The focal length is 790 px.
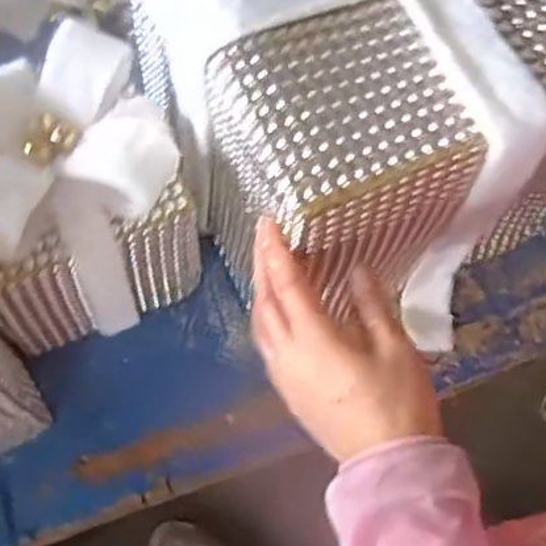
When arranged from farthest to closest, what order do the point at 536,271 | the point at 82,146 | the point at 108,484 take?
the point at 536,271, the point at 108,484, the point at 82,146

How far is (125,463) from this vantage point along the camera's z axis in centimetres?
61.0

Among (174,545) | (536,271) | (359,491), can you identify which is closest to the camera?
(359,491)

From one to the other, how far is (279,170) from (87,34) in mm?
194

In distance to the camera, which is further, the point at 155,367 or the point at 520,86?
the point at 155,367

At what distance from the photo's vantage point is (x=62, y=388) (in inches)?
24.57

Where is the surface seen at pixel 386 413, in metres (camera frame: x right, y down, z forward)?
(0.056, 0.070, 0.397)

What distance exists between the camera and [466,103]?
0.432m

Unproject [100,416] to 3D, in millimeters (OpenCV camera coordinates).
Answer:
(-138, 115, 620)

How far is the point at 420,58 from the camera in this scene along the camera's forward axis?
17.57 inches

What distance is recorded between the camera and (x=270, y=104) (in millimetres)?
424

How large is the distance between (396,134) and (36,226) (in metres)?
0.241

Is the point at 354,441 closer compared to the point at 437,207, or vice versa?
the point at 354,441

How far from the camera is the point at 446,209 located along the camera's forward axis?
477 mm

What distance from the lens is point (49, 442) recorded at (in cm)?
60.2

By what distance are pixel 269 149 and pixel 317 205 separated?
0.135 ft

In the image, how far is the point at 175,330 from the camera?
646 millimetres

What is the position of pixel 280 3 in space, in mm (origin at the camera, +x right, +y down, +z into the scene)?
(4, -150, 444)

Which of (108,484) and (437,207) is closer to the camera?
(437,207)

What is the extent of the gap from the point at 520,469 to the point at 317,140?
3.954ft

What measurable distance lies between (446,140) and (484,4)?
0.094 metres

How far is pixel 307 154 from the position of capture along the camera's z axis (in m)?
0.415

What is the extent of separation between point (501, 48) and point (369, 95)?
3.11 inches
